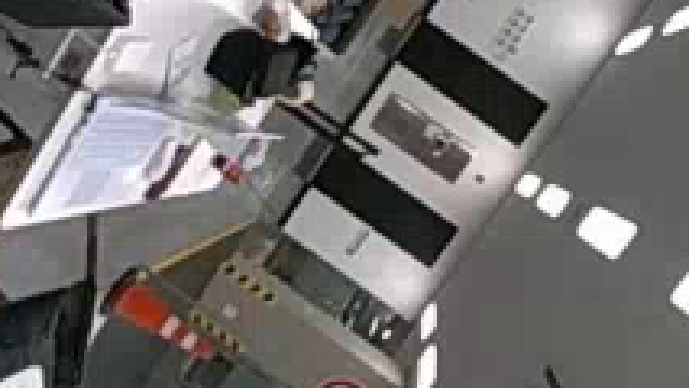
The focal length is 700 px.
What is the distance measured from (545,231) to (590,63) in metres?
3.224

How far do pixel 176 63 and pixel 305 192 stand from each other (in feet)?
25.171

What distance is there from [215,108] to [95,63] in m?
0.570

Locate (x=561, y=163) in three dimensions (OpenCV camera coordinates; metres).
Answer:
(2.479, -0.348, 7.890)

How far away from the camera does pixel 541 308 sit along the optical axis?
5.251 m

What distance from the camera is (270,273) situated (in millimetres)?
9031

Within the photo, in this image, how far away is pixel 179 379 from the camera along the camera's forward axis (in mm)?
9096

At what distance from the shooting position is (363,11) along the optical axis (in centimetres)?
545.4

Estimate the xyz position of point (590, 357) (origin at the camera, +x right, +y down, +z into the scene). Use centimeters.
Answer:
(143.7, 95.6, 397.8)

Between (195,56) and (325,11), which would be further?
(325,11)

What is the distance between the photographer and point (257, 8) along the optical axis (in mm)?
1583

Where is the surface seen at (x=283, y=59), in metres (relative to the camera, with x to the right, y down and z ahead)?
(-0.135, -0.300, 1.591)

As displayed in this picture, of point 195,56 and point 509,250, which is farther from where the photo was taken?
point 509,250

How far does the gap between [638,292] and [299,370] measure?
4839 millimetres

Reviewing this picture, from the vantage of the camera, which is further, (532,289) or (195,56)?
(532,289)

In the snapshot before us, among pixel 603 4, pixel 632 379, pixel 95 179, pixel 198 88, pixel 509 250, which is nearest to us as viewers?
pixel 95 179

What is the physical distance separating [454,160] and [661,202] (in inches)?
178.75

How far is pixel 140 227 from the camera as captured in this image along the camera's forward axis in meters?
4.965

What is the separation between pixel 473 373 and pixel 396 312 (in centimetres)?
328.6

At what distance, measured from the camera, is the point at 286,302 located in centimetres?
805.1

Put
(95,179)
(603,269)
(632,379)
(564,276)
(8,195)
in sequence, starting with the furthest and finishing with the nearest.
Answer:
(564,276), (603,269), (632,379), (95,179), (8,195)

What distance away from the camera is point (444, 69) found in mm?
8877

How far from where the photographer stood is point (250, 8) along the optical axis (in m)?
1.555
